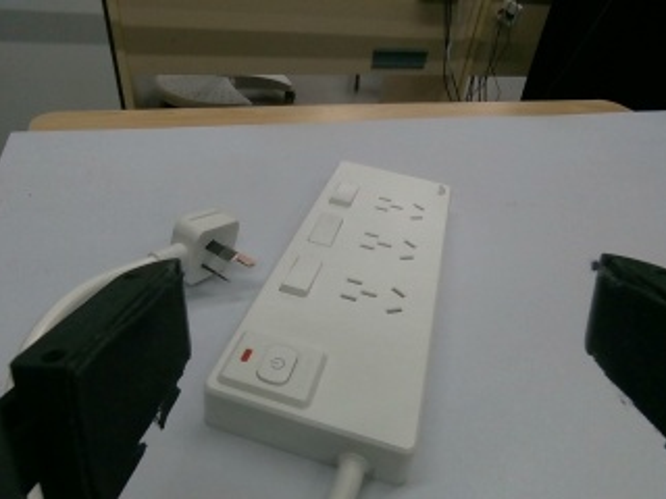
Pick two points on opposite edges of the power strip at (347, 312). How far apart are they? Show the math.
Physical size ≈ 8.3 cm
Opposite edges: (264, 287), (429, 337)
Apparent size = √((429 − 264)² + (337 − 287)²) = 172 px
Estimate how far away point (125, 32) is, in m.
1.232
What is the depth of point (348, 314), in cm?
21.6
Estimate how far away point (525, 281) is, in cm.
29.3
